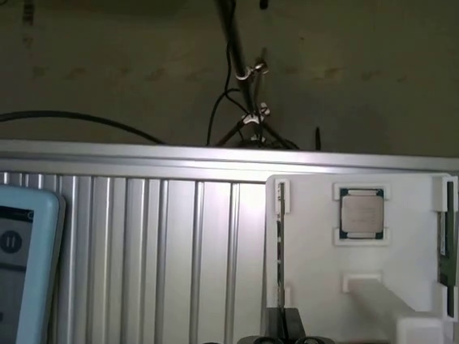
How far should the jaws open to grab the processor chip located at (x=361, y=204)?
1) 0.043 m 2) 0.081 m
1) 0.043 m
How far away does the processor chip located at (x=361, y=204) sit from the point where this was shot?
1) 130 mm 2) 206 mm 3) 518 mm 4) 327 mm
4) 327 mm
